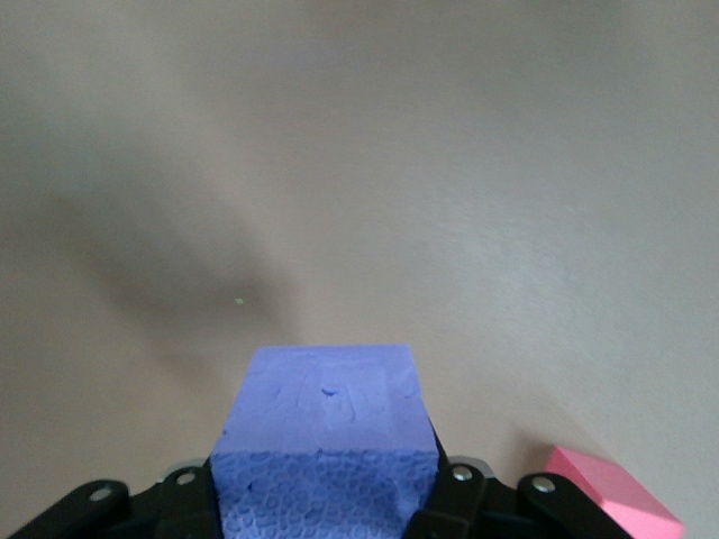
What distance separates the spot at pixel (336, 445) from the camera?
10.8 centimeters.
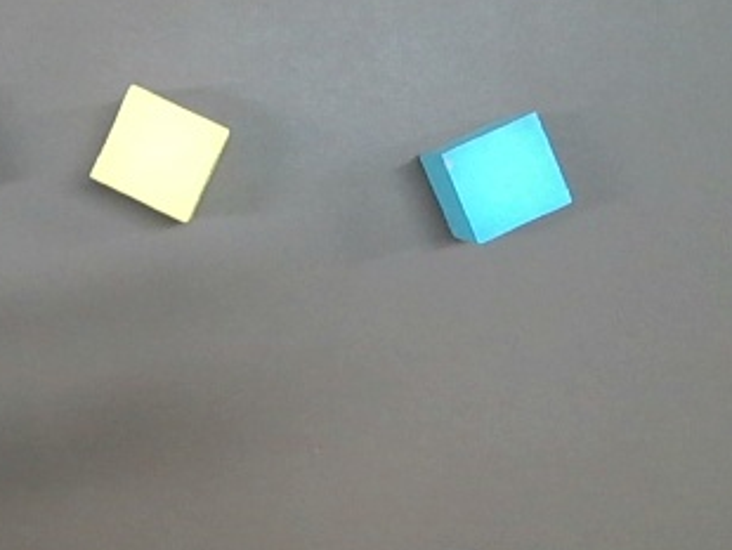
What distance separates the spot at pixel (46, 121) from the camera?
55.9 centimeters.
